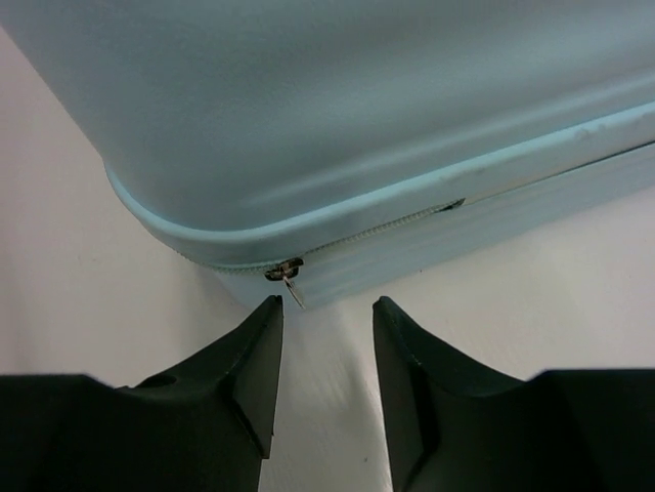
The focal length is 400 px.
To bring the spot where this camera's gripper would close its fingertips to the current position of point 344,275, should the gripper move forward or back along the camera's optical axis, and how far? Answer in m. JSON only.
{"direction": "forward", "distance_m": 0.046}

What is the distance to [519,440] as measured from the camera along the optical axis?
42mm

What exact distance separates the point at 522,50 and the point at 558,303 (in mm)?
202

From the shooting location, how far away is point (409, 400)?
80mm

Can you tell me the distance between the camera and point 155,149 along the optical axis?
3.25 inches

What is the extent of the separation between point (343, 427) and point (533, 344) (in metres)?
0.12

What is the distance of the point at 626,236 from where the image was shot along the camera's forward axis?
267mm

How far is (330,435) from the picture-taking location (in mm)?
219

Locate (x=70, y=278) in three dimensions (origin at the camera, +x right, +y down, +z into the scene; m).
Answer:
(-0.170, 0.017, 0.256)

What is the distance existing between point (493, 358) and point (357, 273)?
0.10m

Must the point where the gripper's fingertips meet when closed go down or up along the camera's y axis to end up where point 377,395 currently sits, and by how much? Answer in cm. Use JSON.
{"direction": "down", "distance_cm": 6.0}

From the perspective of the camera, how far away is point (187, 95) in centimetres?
7.3

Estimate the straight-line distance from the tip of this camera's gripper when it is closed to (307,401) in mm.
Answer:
101

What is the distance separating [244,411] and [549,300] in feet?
0.74

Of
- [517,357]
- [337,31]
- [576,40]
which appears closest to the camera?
[337,31]

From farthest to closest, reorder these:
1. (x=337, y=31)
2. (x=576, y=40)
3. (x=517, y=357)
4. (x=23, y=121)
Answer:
(x=23, y=121), (x=517, y=357), (x=576, y=40), (x=337, y=31)

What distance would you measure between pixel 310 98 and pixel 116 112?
3.7 centimetres

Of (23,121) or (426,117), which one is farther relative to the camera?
(23,121)

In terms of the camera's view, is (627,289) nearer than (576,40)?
No

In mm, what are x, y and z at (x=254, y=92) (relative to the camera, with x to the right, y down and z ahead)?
(-15, -30, 76)

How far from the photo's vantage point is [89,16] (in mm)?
61

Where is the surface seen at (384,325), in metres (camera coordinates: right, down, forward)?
(0.015, 0.022, 0.119)

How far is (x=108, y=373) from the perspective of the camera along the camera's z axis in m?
0.23

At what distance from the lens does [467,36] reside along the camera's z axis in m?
0.08

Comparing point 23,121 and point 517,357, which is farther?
point 23,121

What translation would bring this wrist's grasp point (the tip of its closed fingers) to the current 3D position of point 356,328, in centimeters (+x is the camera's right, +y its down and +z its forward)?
(1.6, 2.5, 9.4)

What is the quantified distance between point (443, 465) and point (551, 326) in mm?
215
